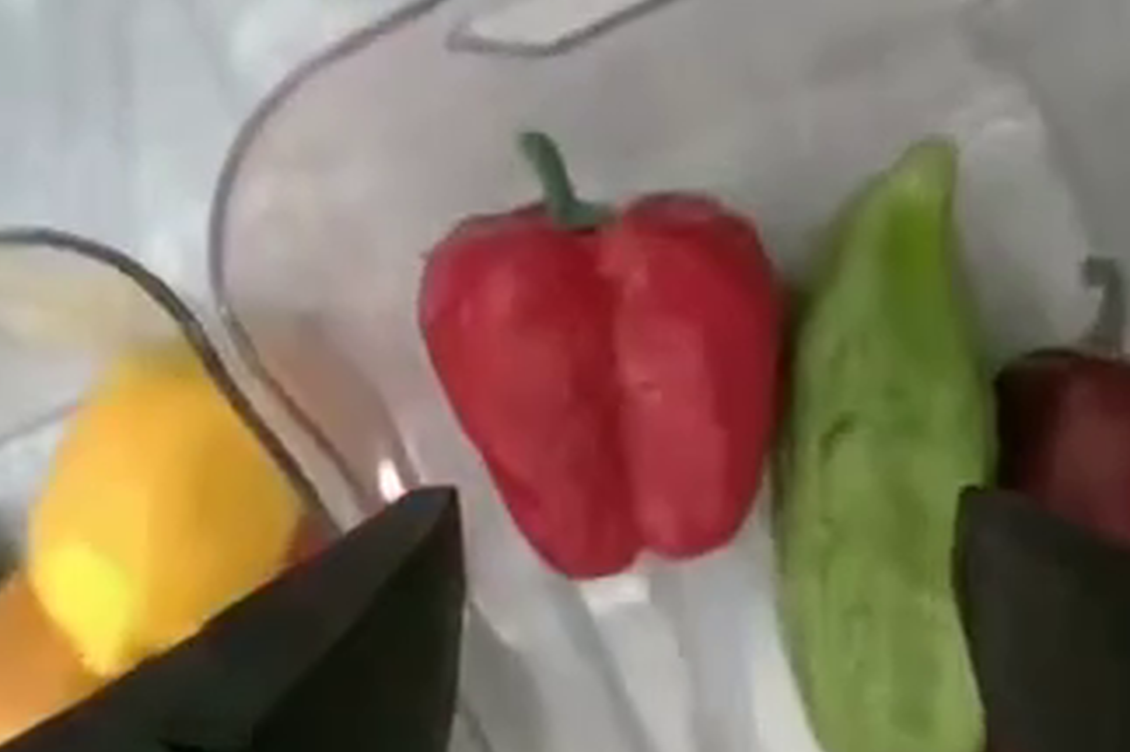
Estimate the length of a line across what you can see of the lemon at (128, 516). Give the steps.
Actual size ≈ 5.1 cm
Endpoints: (33, 583), (251, 431)
Apparent size = √((251 − 33)² + (583 − 431)²) = 266 px
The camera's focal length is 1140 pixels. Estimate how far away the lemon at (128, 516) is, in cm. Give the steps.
Distance = focal length × actual size / apparent size = 1140 × 5.1 / 266 = 21.9 cm
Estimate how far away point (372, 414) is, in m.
0.271
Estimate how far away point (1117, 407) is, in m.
0.206
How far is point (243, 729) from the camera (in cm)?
6.2
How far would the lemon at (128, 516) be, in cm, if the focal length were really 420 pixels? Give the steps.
Distance = focal length × actual size / apparent size = 420 × 5.1 / 266 = 8.1 cm
